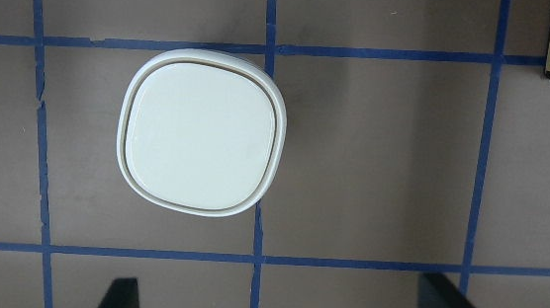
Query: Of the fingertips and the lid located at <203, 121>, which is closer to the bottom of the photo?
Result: the fingertips
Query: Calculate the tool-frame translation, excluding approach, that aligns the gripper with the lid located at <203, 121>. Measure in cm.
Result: left 4 centimetres / up 4 centimetres
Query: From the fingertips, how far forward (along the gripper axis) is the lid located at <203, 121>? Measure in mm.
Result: 200 millimetres
